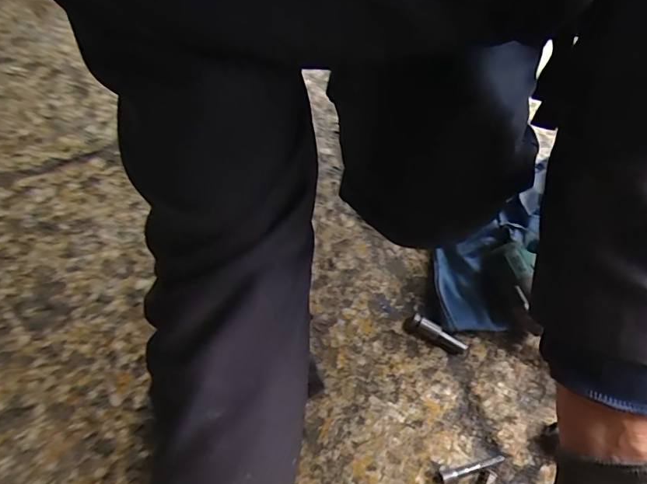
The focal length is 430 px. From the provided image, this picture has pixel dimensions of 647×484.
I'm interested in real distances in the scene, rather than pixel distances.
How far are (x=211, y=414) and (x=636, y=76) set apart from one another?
12.21 inches

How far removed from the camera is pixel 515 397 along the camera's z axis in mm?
546

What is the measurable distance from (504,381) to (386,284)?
200 millimetres

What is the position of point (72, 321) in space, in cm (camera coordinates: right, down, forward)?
(-32.5, 10.3, 58.1)

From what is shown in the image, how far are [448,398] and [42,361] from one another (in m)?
0.516

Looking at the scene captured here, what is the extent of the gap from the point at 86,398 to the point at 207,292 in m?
0.406

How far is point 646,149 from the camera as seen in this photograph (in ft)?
0.765

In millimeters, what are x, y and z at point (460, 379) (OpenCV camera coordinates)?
(180, 180, 557)

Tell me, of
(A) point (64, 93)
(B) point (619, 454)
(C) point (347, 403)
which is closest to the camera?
(B) point (619, 454)

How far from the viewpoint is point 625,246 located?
241mm

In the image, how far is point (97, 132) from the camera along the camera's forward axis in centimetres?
71.9

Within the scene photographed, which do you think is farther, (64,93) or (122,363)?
(64,93)

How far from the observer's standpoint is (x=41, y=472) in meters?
0.510

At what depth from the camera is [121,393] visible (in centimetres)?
54.4

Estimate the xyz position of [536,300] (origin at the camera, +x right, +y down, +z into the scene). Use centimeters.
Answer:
(15.1, 4.1, 29.9)

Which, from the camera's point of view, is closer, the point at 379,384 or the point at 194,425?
the point at 194,425

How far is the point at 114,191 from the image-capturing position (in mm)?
668

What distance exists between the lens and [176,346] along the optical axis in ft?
0.829

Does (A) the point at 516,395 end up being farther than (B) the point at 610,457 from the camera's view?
Yes

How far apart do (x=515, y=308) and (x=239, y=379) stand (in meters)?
0.412

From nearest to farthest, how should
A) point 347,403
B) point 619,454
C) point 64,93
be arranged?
point 619,454 < point 347,403 < point 64,93

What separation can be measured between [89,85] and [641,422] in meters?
0.882

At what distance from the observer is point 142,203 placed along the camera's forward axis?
26.08 inches
